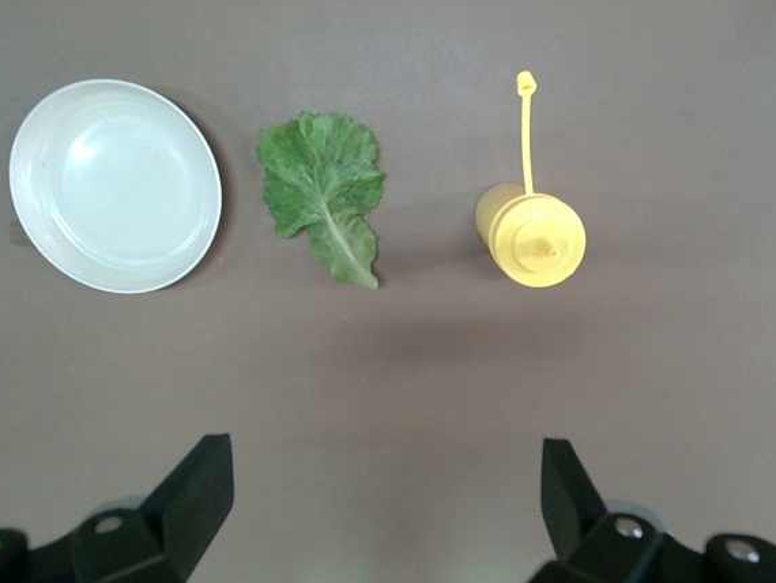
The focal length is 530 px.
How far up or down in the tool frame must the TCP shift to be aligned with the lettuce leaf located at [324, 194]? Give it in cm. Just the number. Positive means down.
-8.2
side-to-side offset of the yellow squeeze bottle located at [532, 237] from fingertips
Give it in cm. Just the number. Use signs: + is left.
-8.2
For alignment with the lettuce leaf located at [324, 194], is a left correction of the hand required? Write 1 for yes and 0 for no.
1
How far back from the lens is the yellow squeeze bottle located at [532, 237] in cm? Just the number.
34.4
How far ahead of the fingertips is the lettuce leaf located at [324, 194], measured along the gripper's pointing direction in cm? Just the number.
34.5
